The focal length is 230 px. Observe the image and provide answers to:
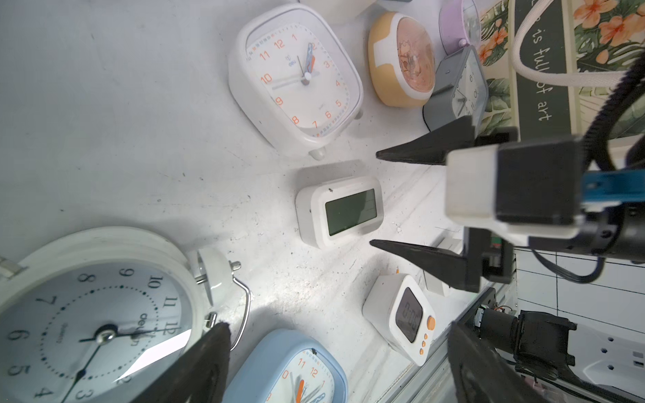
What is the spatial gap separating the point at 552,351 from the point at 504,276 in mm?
341

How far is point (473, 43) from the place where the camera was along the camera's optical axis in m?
0.369

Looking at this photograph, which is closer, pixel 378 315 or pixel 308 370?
pixel 308 370

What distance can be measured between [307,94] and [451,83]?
0.850 feet

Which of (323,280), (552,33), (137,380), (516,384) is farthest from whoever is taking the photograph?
(552,33)

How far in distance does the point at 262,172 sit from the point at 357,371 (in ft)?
0.758

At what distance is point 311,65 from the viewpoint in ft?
0.603

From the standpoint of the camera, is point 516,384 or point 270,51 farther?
point 270,51

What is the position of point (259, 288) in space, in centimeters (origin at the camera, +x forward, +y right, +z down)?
(19.4, -5.1, 6.8)

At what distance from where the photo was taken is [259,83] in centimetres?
15.5

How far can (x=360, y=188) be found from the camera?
0.734 ft

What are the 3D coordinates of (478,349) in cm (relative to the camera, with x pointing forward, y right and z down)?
(7.4, 5.1, 4.5)

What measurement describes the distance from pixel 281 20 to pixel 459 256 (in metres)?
0.206

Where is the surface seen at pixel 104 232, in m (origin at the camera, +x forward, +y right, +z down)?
(0.129, -0.116, 0.015)

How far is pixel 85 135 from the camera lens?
0.440 feet

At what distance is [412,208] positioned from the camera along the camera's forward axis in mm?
329

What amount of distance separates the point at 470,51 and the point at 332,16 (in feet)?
0.881

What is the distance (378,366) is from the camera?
282 mm

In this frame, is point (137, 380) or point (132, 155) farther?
point (132, 155)

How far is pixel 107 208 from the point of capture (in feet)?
0.457

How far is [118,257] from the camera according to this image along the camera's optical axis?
10.2 centimetres

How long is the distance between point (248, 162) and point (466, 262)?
17.7 centimetres

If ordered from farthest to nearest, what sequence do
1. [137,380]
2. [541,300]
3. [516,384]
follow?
[541,300] > [137,380] > [516,384]
